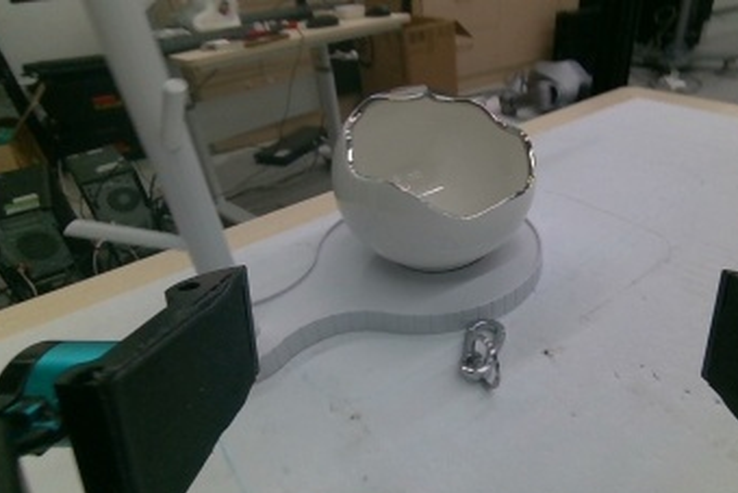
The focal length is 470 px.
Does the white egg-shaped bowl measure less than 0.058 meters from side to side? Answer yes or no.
No.

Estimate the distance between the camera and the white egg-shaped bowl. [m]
Approx. 0.365 meters.

